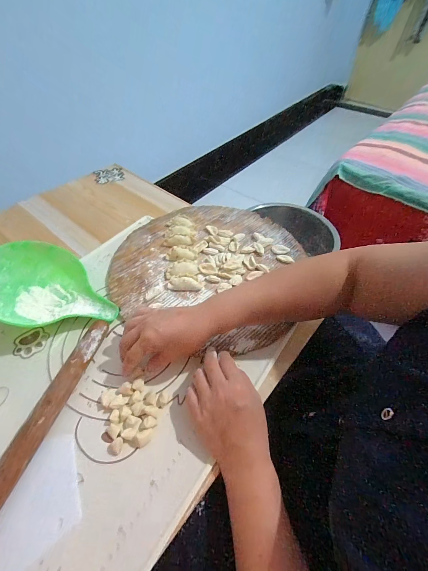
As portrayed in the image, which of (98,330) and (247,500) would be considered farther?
(98,330)

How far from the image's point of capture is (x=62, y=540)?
0.852 ft

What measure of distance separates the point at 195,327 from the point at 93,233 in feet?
1.194

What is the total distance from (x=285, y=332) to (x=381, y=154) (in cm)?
80.7

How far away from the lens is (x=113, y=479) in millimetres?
295

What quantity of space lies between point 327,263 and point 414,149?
2.845 feet

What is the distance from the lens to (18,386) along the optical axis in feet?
1.176

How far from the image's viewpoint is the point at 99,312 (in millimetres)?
419

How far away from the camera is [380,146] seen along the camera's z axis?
88.6 cm

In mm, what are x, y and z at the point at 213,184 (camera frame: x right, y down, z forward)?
(-4, -667, 1728)

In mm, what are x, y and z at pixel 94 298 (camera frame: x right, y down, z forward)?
(-194, 21, 427)

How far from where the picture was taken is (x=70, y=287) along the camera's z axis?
1.484 ft

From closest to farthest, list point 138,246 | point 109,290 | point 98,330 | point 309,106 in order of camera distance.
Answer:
point 98,330 → point 109,290 → point 138,246 → point 309,106

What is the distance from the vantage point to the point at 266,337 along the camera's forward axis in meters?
0.400

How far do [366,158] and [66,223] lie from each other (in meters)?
0.904

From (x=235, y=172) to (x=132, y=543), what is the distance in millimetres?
1869

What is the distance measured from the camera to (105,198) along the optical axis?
62.5 cm

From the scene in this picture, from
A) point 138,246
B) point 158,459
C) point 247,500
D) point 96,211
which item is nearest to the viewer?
point 247,500

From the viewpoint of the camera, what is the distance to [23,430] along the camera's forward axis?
0.299m

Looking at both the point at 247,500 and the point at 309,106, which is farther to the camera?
the point at 309,106

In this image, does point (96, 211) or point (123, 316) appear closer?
point (123, 316)

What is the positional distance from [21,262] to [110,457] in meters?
0.320

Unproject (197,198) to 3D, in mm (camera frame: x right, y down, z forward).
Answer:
(-104, -545, 1650)
